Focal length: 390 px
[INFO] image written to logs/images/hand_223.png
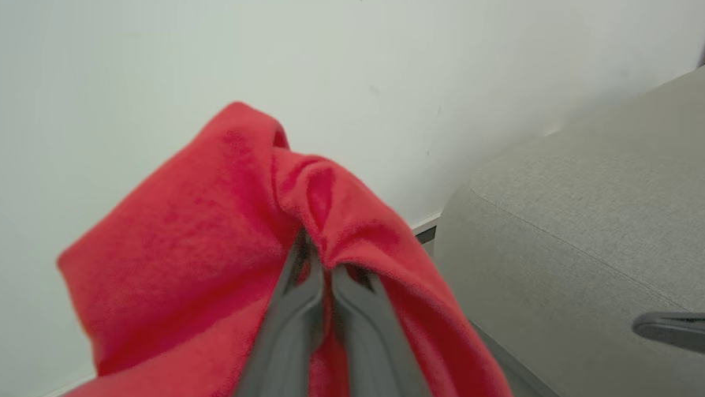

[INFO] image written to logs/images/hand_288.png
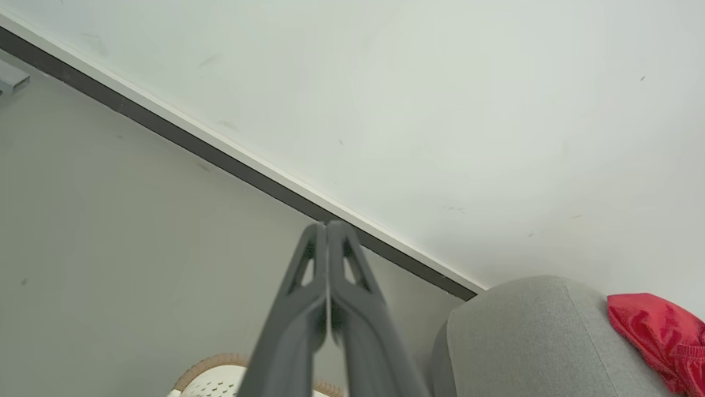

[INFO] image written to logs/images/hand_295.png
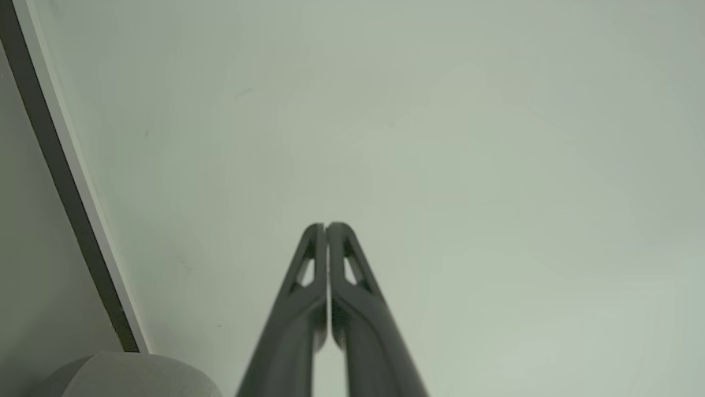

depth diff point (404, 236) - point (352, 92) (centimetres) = 14.6
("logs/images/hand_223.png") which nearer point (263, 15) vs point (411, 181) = point (263, 15)
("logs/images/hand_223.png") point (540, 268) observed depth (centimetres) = 53.0
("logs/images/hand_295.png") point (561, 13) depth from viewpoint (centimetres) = 57.8
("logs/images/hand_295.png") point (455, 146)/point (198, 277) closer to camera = point (455, 146)
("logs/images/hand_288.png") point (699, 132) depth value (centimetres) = 73.3
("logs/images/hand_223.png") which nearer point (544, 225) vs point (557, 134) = point (544, 225)
